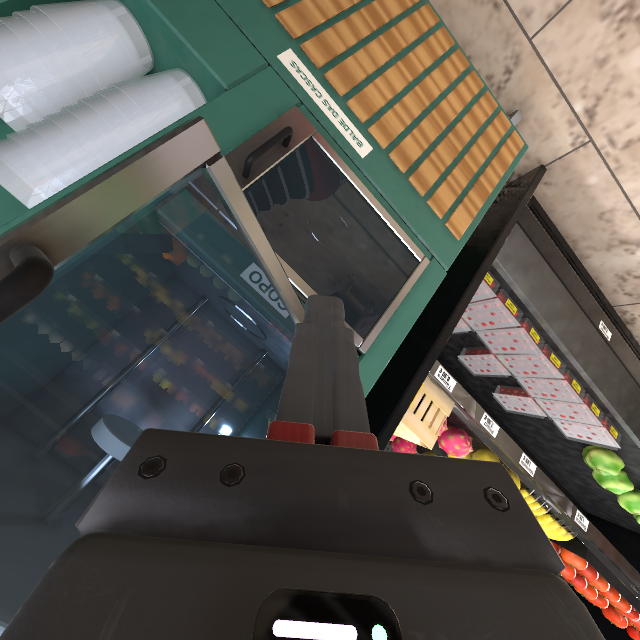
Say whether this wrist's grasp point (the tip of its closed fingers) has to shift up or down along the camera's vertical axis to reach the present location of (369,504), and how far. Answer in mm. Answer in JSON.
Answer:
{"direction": "down", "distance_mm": 41}

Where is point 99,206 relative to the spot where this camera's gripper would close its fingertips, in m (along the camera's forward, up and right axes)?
(-0.017, 0.055, -0.124)

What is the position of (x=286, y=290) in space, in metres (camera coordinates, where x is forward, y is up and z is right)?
(0.284, 0.030, -0.035)

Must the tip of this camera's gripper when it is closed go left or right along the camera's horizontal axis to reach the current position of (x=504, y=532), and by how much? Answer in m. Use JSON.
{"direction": "right", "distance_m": 0.031}

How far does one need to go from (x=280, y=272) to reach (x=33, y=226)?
168 millimetres

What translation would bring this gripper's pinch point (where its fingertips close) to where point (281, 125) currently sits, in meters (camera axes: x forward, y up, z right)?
(0.315, 0.335, -0.070)

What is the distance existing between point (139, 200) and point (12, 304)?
0.284 ft

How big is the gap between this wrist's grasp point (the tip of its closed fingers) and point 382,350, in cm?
37.8

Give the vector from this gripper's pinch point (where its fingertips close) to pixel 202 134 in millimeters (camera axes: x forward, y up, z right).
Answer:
(9, 112, -78)

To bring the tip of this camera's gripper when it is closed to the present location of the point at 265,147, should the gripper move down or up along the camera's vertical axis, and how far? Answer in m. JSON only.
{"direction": "up", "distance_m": 0.255}

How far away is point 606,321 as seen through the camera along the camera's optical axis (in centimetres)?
98.8

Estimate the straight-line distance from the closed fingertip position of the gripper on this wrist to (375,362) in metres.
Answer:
0.37

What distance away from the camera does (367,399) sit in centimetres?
70.2

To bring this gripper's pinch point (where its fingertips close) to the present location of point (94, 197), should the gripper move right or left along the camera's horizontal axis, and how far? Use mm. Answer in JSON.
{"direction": "left", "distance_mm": 124}

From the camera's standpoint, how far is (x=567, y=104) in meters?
0.81

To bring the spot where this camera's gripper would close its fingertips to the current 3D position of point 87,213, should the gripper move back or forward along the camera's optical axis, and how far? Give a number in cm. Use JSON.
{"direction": "back", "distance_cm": 1.9}

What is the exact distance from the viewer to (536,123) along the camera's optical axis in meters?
0.89

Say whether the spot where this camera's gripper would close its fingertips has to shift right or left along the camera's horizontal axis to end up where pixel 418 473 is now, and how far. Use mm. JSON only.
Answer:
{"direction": "right", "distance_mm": 18}

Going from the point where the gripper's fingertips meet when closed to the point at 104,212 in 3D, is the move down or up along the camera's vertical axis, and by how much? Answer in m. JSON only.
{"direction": "up", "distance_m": 0.053}
